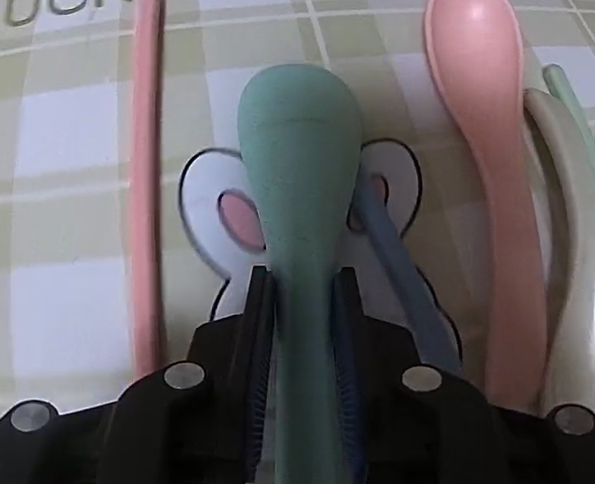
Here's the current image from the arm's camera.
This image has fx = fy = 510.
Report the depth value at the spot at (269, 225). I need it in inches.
5.2 in
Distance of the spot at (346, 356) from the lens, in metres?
0.096 m
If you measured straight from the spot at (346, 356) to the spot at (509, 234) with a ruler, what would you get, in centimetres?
6.4 cm
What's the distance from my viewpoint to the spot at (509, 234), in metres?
0.131 m
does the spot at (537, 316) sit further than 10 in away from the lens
no
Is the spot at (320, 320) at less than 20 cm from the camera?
yes
